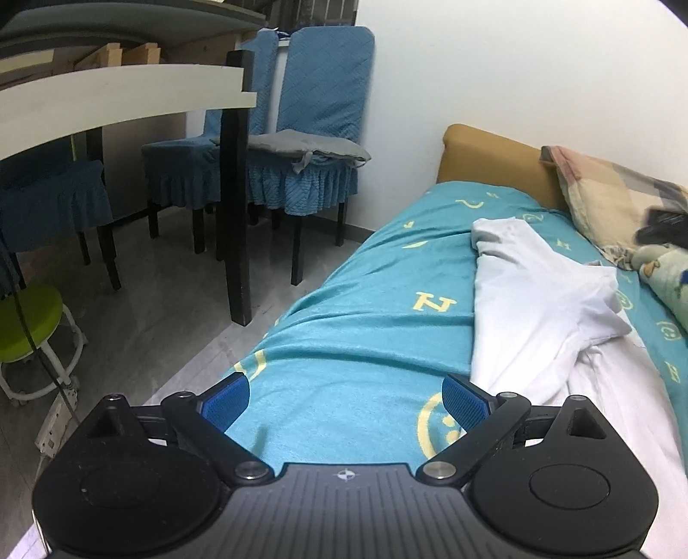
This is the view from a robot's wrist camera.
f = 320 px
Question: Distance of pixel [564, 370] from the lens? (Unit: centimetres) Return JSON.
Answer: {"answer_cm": 21.8}

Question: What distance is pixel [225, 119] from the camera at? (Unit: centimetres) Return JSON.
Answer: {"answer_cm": 56.7}

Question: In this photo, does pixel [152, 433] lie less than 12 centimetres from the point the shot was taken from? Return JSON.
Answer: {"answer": true}

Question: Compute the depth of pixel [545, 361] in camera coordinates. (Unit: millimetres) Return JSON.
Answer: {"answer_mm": 225}

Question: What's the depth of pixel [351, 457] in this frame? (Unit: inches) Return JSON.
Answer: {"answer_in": 6.8}

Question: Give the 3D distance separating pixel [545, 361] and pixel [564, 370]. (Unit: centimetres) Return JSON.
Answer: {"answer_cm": 2.1}

